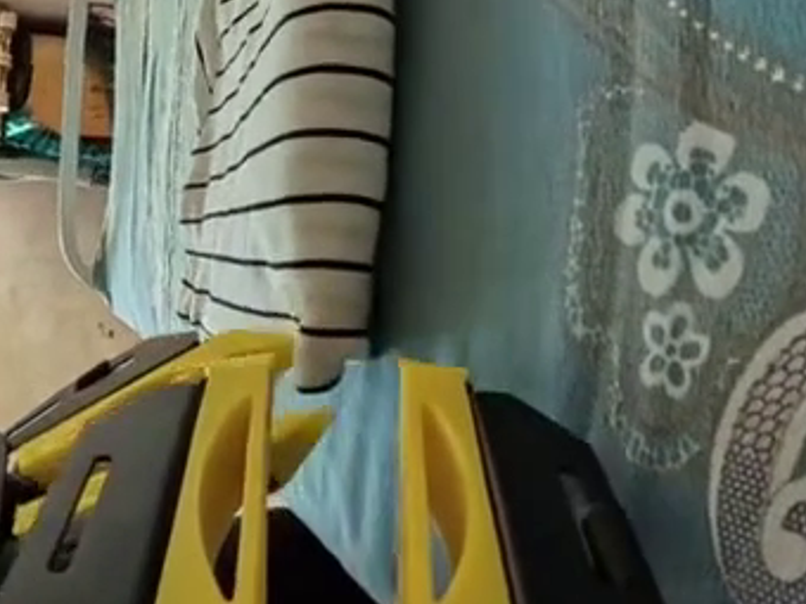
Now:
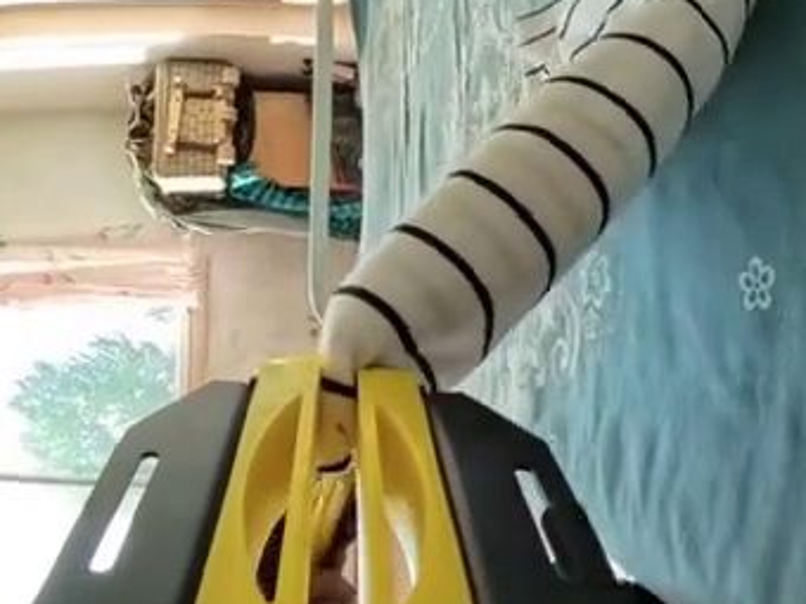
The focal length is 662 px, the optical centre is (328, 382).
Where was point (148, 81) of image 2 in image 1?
out of view
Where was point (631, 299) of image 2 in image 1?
hidden
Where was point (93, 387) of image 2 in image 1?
out of view
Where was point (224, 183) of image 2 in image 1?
out of view
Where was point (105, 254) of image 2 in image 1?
out of view
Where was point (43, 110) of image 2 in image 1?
out of view
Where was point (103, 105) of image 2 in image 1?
out of view
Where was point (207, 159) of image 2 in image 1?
out of view
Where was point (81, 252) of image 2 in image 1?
out of view
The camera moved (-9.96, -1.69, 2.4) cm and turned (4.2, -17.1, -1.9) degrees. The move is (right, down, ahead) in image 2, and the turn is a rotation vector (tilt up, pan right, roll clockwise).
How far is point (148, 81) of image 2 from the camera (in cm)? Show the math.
Same point in image 1: out of view, so can't triangulate
Depth ≈ 281.2 cm
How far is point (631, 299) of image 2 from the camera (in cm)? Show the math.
Same point in image 1: hidden, so can't triangulate
Depth ≈ 39.1 cm
